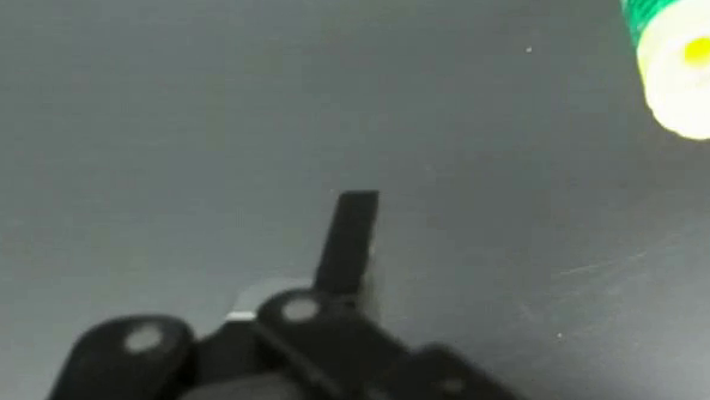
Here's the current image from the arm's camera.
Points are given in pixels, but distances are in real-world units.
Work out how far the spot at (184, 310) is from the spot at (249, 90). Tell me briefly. 12.9 cm or so.
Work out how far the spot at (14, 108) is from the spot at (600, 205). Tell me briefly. 24.0 cm or so.
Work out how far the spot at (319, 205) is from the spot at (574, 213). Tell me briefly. 10.7 cm or so.
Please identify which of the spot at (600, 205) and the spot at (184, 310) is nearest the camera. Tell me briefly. The spot at (600, 205), by the look of it.
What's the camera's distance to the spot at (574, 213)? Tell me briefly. 36.0 cm, roughly.
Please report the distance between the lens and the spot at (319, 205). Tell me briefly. It's about 37.7 cm away.
